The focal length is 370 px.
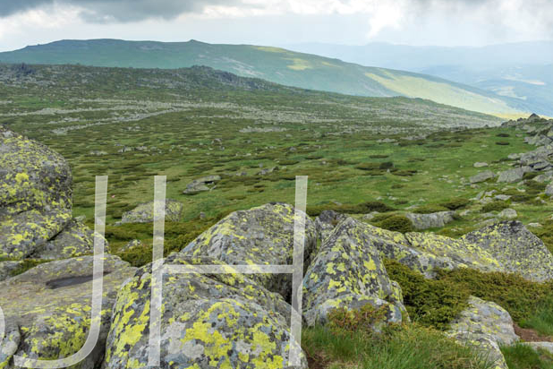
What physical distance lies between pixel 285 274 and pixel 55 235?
408 inches

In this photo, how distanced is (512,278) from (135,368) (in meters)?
13.2

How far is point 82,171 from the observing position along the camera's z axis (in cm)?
7482

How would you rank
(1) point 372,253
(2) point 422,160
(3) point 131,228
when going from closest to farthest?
1. (1) point 372,253
2. (3) point 131,228
3. (2) point 422,160

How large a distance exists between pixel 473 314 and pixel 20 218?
16598 mm

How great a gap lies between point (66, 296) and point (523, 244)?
18200 mm

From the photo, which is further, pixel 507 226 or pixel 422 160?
pixel 422 160

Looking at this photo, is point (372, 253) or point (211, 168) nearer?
point (372, 253)

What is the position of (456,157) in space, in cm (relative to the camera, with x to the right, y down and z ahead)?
(3469, -521, 6803)

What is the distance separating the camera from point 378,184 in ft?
168

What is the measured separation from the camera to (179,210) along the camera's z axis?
138ft

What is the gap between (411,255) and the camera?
14.4 metres

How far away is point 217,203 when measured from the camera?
46.4m

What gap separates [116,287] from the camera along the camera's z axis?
10.0 metres

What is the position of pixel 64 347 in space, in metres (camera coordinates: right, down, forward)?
(-3.70, 2.87, 7.16)

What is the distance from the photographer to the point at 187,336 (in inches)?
253

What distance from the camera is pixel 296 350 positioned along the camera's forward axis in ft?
22.1

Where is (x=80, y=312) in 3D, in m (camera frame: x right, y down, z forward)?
(-3.87, 2.52, 7.99)

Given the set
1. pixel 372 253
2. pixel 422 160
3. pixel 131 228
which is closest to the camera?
pixel 372 253

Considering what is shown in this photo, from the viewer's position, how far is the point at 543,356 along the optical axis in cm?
890

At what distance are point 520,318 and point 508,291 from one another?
111cm

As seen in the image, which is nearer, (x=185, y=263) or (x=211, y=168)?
(x=185, y=263)

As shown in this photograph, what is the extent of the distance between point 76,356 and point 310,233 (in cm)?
811
